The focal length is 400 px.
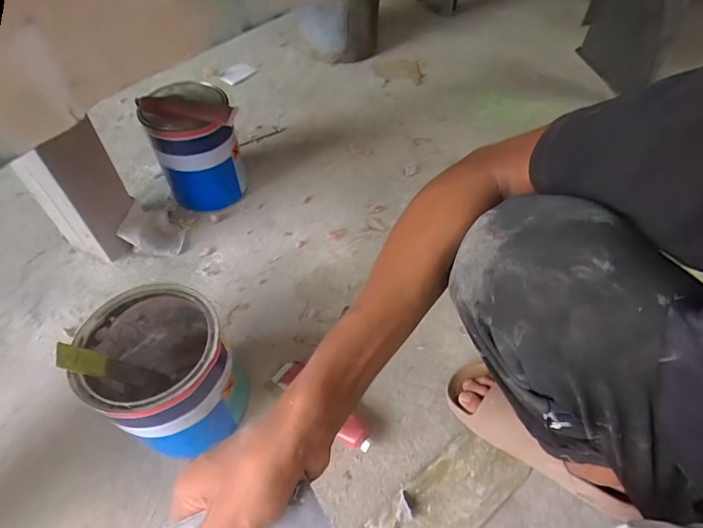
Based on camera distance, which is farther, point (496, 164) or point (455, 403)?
point (455, 403)

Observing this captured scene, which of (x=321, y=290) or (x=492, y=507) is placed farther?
(x=321, y=290)

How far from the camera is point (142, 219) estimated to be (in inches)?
31.11

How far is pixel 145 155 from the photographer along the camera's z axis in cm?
98.0

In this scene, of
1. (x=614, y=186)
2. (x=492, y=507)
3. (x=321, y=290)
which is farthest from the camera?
(x=321, y=290)

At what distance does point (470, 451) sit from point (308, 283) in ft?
1.275

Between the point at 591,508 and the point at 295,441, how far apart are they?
1.724 ft

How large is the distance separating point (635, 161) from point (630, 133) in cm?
1.6

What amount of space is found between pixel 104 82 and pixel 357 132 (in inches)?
31.55

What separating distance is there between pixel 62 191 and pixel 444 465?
716 mm

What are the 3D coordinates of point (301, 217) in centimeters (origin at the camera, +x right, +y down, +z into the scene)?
(-11.0, -10.2, 88.8)

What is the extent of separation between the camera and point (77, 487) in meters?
0.556

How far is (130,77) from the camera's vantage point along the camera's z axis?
309mm

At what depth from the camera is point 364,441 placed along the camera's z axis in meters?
0.578

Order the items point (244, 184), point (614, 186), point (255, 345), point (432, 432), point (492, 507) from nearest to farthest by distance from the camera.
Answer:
point (614, 186)
point (492, 507)
point (432, 432)
point (255, 345)
point (244, 184)

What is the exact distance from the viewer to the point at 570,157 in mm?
262

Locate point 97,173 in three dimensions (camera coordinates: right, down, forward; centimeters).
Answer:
(-43.1, -15.3, 68.4)

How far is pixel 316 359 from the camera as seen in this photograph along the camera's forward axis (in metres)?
0.260

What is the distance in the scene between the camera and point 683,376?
234mm

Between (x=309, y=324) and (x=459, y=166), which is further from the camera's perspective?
(x=309, y=324)

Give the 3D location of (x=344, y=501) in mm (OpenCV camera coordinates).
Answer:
(-9, 324, 550)

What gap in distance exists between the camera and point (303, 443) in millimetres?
239

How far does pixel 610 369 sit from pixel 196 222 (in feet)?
2.602
